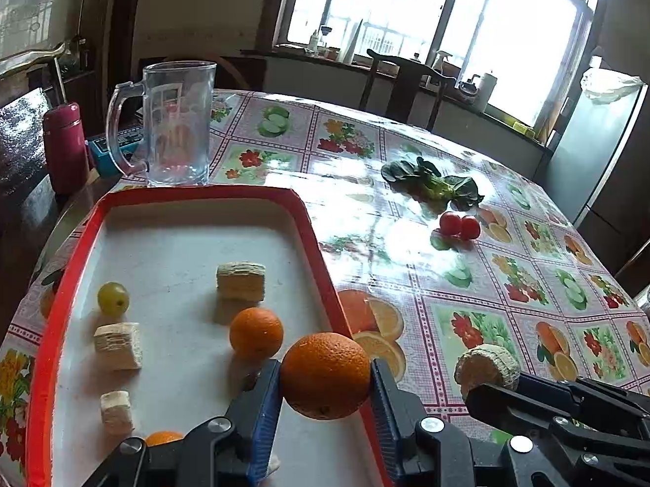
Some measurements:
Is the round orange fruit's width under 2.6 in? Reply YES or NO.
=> YES
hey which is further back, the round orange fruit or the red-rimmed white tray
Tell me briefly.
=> It's the red-rimmed white tray.
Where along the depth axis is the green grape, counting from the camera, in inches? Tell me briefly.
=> The camera is 7.0 in from the green grape.
